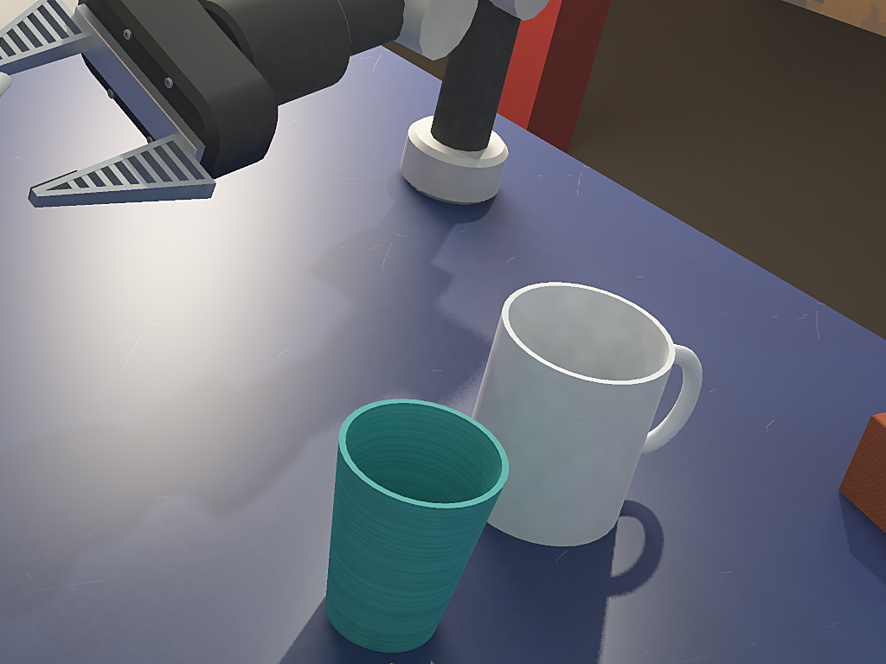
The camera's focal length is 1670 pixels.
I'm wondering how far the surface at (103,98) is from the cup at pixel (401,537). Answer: The straight-line distance between the cup at pixel (401,537) and the surface at (103,98) is 54.6 cm.
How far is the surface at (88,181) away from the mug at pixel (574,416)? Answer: The surface at (88,181) and the mug at pixel (574,416) are 25.4 cm apart.
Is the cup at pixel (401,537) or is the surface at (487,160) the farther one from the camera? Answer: Of the cup at pixel (401,537) and the surface at (487,160), the one sitting further away is the surface at (487,160).
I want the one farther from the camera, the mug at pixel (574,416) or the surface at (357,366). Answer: When the mug at pixel (574,416) and the surface at (357,366) are compared by camera distance, the farther is the surface at (357,366).
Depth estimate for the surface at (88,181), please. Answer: The depth of the surface at (88,181) is 76.1 cm.
